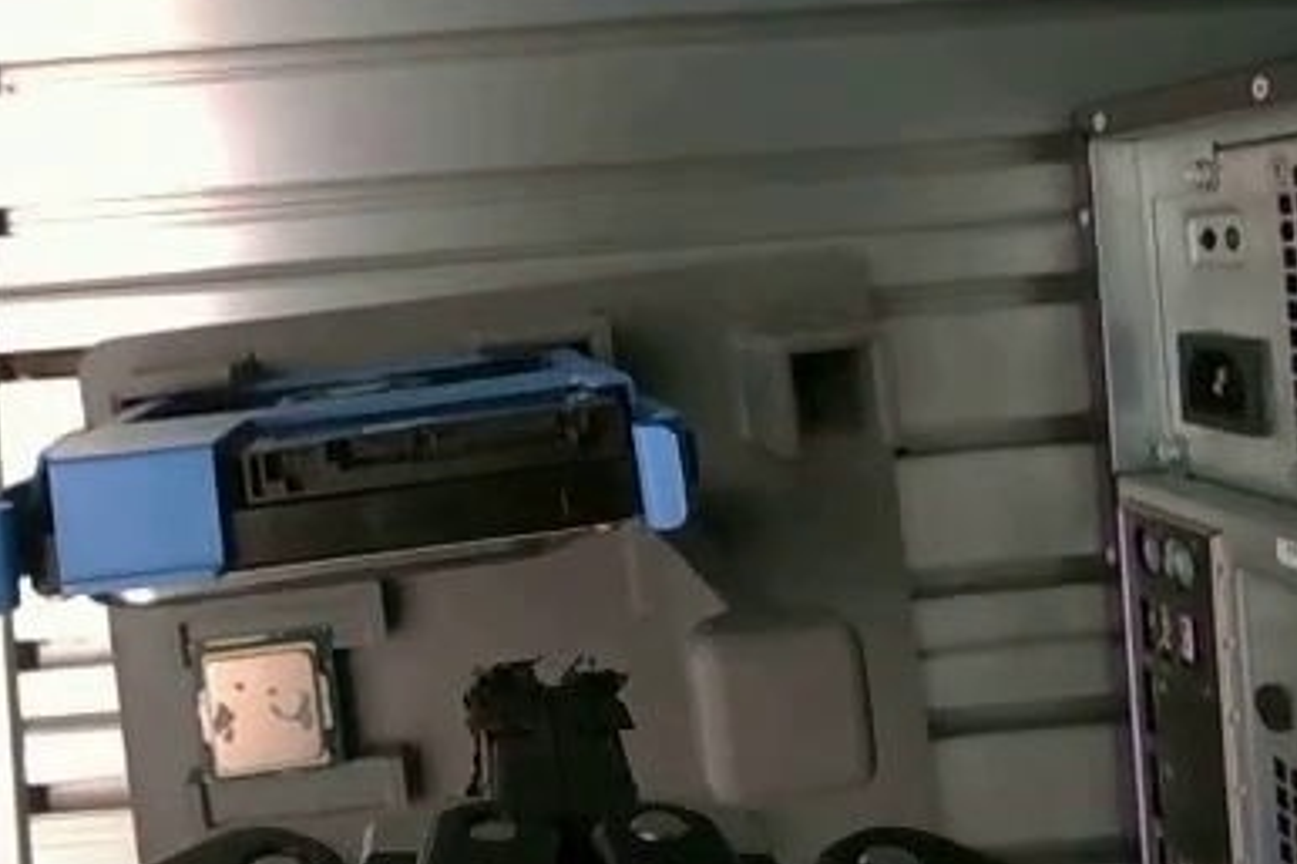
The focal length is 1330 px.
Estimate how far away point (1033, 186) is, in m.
0.372
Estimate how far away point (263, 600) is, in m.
0.349
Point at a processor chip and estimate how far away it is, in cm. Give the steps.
Location: (263, 687)
Endpoints: (199, 714), (329, 697)
Span in pixels = √((329 - 199)² + (714 - 697)²) = 131 px
Real span ≈ 3.4 cm
Distance = focal length · real span / span in pixels = 1330 · 3.4 / 131 = 34.5 cm
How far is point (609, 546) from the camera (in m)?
0.361
